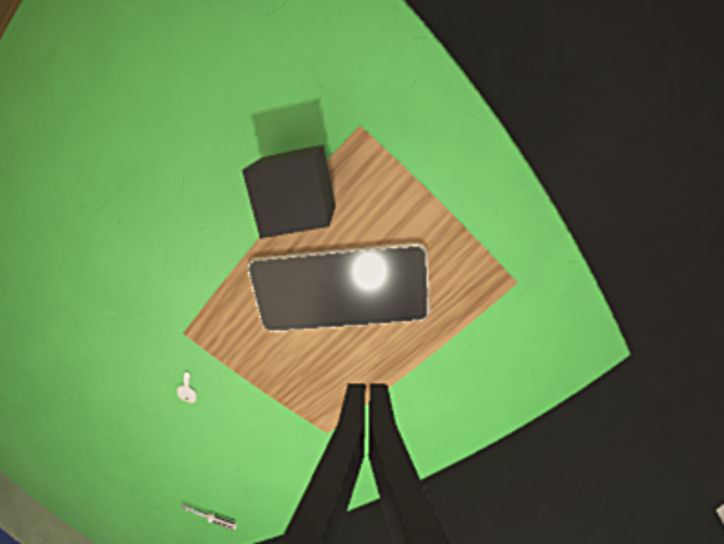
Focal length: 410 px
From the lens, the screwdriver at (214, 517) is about 54.0 cm away.
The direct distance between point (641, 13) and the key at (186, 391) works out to 159.7 cm.
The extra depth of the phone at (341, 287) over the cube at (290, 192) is 8.1 cm.
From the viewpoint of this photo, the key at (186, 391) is 42.7 cm away.
